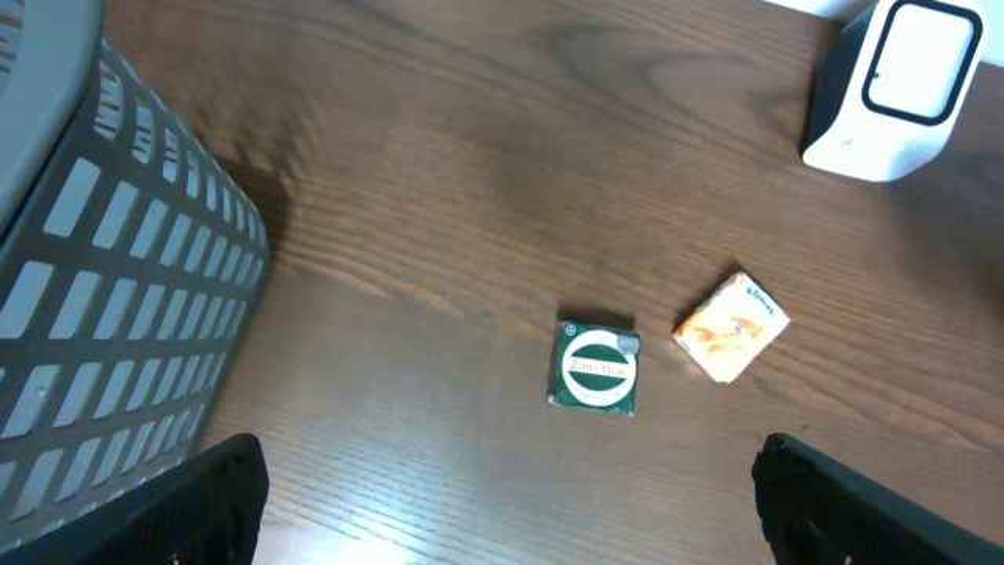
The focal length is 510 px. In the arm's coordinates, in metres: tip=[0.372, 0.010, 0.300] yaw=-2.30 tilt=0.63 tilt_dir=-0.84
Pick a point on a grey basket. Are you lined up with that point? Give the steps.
Grey basket: pixel (134, 250)
Where the gripper would land, going straight down: (468, 392)
Error right in the image ≈ -0.143 m
Error up in the image ≈ 0.064 m
Image right, in the arm's axes = (cos(yaw), sin(yaw)) = (cos(-2.30), sin(-2.30)) = (-0.666, -0.746)
Image up, in the arm's axes = (-sin(yaw), cos(yaw)) = (0.746, -0.666)
Move = error right × image right + error up × image up = -0.143 × (-0.666, -0.746) + 0.064 × (0.746, -0.666) = (0.143, 0.064) m
Target = tip + move = (0.372, 0.010) + (0.143, 0.064) = (0.515, 0.074) m
Distance to move = √(0.143² + 0.064²) = 0.157 m
Lined up (within 0.02 m)? 0.157 ≥ 0.02, so no
